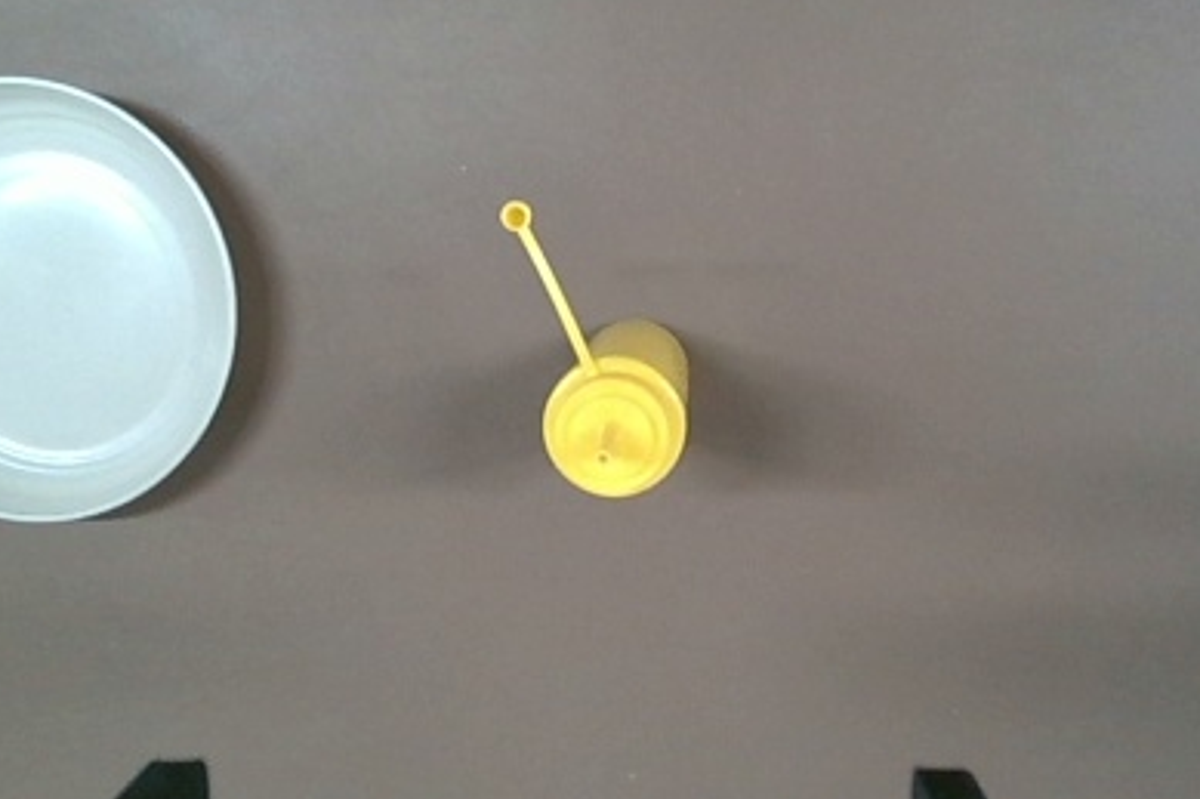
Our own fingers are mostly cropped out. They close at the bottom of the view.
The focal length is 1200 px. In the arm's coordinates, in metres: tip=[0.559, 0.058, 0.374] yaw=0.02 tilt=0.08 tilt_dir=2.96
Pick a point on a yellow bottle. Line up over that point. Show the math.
Yellow bottle: pixel (618, 408)
Spot straight below the gripper: (666, 470)
Error right in the picture ≈ -0.015 m
Error up in the picture ≈ 0.022 m
Picture right, in the arm's axes = (cos(yaw), sin(yaw)) = (cos(0.02), sin(0.02)) = (1.000, 0.020)
Picture up, in the arm's axes = (-sin(yaw), cos(yaw)) = (-0.020, 1.000)
Move = error right × picture right + error up × picture up = -0.015 × (1.000, 0.020) + 0.022 × (-0.020, 1.000) = (-0.015, 0.022) m
Target = tip + move = (0.559, 0.058) + (-0.015, 0.022) = (0.544, 0.080) m
Distance to move = √((-0.015)² + 0.022²) = 0.027 m
Lined up already (within 0.02 m)? 0.027 ≥ 0.02, so no
